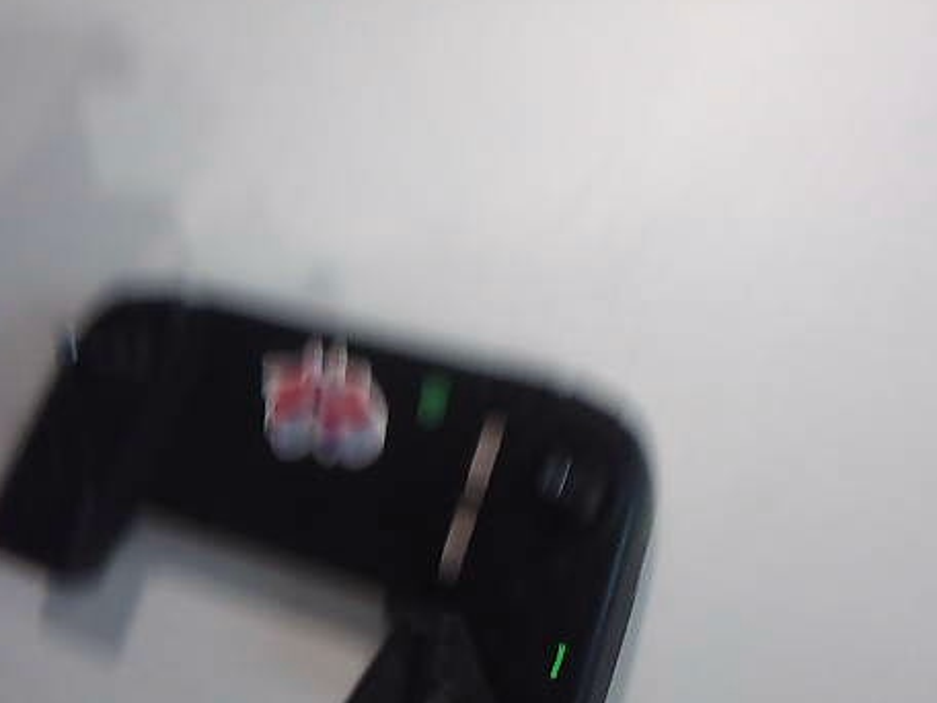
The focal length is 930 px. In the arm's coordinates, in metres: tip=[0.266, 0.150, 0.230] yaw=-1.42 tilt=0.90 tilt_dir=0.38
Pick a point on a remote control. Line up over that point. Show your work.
Remote control: at (220, 445)
Going straight down, the gripper lands at: (681, 627)
Error right in the picture ≈ -0.151 m
Error up in the picture ≈ 0.054 m
Picture right, in the arm's axes = (cos(yaw), sin(yaw)) = (cos(-1.42), sin(-1.42)) = (0.150, -0.989)
Picture up, in the arm's axes = (-sin(yaw), cos(yaw)) = (0.989, 0.150)
Move = error right * picture right + error up * picture up = -0.151 * (0.150, -0.989) + 0.054 * (0.989, 0.150) = (0.031, 0.157) m
Goal = tip + move = (0.266, 0.150) + (0.031, 0.157) = (0.297, 0.307) m
Length of the move = sqrt(0.031^2 + 0.157^2) = 0.160 m
Already lined up (within 0.02 m)? 0.160 >= 0.02, so no
